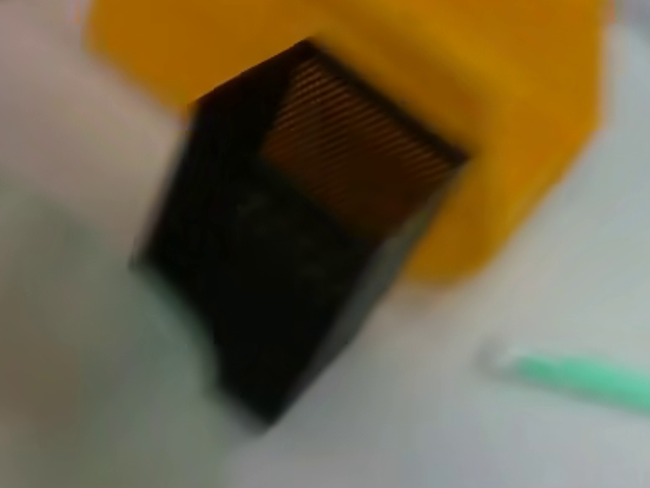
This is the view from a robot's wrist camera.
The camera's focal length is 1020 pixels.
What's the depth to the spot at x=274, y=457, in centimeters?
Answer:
35.7
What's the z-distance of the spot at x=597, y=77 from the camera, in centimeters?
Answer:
46.2
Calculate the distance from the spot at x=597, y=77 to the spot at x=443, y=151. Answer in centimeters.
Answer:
15.4
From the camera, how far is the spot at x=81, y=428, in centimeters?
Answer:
31.7
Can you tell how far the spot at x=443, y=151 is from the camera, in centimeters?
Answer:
34.2
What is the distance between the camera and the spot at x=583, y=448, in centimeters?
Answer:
41.1
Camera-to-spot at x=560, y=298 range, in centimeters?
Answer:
46.7
